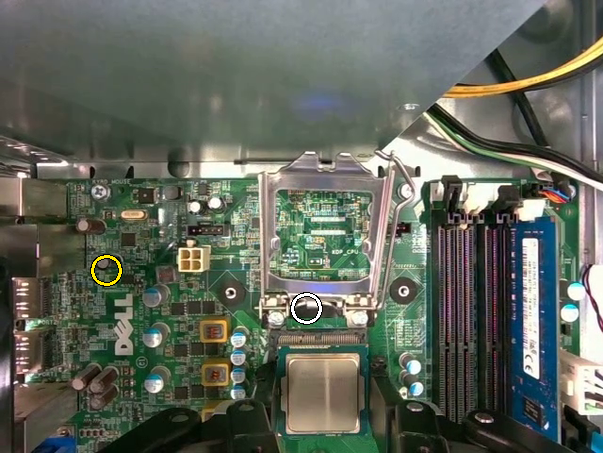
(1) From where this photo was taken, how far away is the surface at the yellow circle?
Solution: Around 0.16 m.
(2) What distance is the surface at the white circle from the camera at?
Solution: Around 0.16 m.
